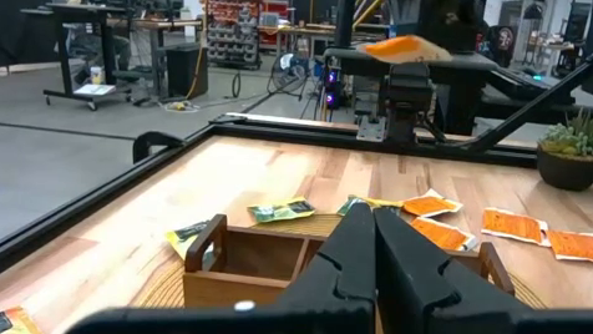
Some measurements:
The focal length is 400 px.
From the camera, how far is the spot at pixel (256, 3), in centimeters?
Measured from the camera, the spot at pixel (256, 3) is 411.3 centimeters away.
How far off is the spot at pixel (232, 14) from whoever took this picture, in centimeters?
The distance from the camera to the spot at pixel (232, 14) is 419.1 centimeters.
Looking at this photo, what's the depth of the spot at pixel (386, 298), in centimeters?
Looking through the camera, the spot at pixel (386, 298) is about 8.2 centimeters away.
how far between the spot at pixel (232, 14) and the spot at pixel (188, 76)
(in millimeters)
The actual distance between the spot at pixel (232, 14) and the spot at pixel (188, 76) is close to 843 millimeters.
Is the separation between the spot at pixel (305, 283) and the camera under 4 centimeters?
No.
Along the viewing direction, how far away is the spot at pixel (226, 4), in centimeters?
From where the picture was taken, the spot at pixel (226, 4) is about 416.0 centimeters away.
